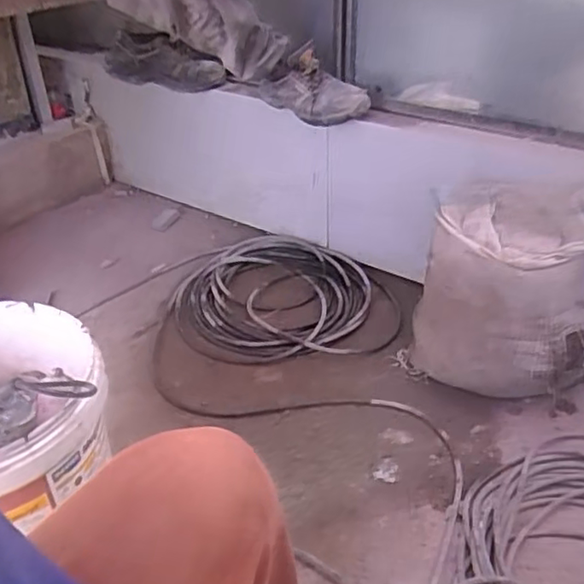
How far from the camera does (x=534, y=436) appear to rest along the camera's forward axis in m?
1.02

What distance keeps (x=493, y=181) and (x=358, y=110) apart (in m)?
0.30

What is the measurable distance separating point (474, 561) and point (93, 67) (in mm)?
1594

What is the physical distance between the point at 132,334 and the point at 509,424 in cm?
76.3

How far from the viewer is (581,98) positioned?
1.12 meters

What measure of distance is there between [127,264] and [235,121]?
457 millimetres

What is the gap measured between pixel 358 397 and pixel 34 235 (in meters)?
1.06

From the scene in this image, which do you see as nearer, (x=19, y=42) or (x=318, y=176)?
(x=318, y=176)

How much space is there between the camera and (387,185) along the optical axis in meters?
1.34

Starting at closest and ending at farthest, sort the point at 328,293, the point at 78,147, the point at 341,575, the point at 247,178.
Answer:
1. the point at 341,575
2. the point at 328,293
3. the point at 247,178
4. the point at 78,147

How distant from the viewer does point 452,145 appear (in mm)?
1229

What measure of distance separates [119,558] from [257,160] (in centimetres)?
129.2

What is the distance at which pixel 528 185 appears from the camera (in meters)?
1.11

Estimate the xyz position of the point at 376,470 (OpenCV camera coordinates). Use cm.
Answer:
(13.4, 28.6, 97.3)

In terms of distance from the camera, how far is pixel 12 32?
61.95 inches

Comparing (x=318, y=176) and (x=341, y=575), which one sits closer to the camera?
(x=341, y=575)

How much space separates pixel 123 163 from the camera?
1.80m

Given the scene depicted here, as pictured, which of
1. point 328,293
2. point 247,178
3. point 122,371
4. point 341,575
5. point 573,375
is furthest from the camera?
point 247,178

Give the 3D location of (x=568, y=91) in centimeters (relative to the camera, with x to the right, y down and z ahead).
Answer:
(50.1, -36.3, 113.6)

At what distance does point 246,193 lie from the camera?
1.63 m

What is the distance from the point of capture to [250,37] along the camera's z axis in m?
1.22

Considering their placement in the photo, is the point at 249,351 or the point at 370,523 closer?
the point at 370,523

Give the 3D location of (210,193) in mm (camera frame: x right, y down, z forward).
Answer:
(-227, -273, 1707)
